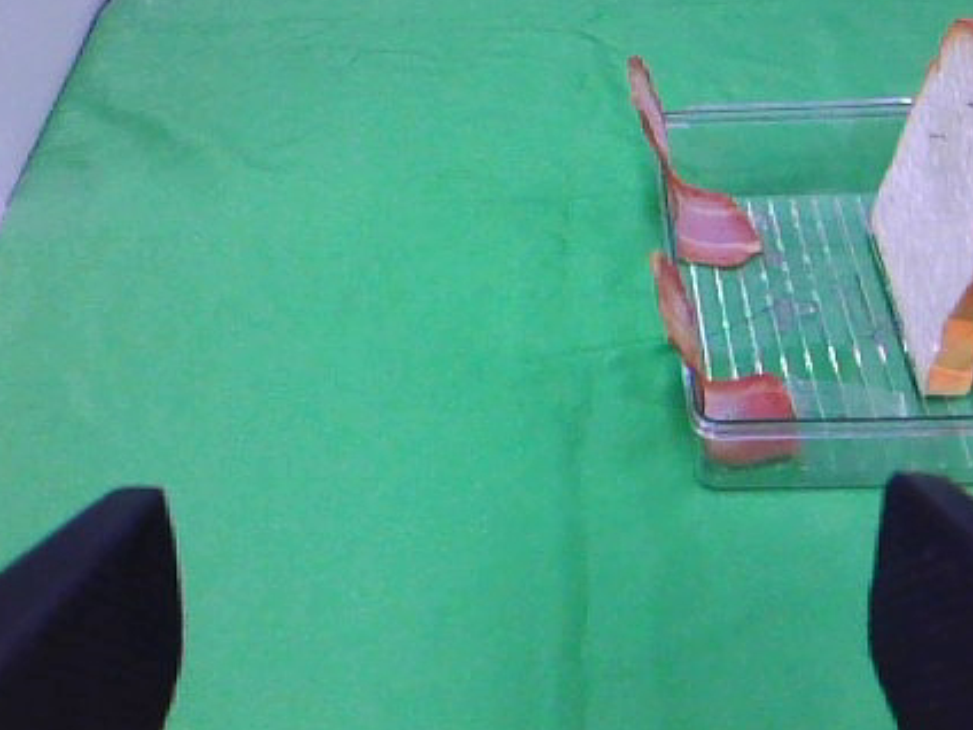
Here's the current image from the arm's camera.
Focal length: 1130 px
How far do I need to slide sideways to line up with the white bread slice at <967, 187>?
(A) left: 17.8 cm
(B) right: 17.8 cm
(B) right: 17.8 cm
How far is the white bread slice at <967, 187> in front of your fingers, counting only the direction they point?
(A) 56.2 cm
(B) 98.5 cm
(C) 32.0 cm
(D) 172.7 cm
(C) 32.0 cm
